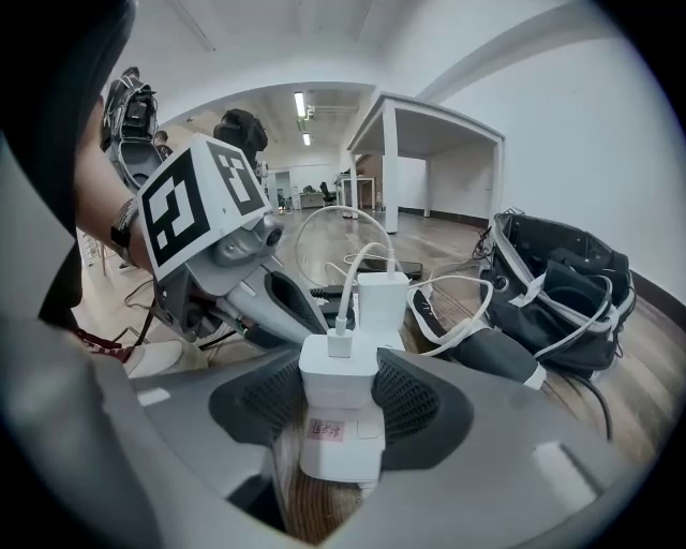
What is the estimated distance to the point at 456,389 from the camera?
0.043 meters

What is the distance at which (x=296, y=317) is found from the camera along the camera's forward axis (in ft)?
0.422

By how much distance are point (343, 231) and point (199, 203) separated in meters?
0.991

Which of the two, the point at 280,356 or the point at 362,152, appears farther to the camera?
the point at 362,152

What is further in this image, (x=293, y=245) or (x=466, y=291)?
(x=293, y=245)

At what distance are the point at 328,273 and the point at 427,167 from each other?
1.963 metres

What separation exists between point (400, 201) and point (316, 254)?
234.8 centimetres

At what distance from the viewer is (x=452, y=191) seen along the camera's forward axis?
52.56 inches

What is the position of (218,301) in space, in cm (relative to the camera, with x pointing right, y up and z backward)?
(-9.0, -2.1, -9.9)

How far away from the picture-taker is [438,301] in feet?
0.893

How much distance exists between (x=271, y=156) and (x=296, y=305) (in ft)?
21.620

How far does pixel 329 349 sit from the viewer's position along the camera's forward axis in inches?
3.46

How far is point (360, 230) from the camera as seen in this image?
1.035 metres

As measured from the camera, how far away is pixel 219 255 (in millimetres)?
87

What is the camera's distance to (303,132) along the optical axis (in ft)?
14.188

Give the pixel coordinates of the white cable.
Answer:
[345,305]

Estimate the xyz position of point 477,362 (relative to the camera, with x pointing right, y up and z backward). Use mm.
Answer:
(103, -69, -92)

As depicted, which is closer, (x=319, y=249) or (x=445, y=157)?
(x=319, y=249)

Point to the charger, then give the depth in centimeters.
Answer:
(337, 373), 7.9 centimeters
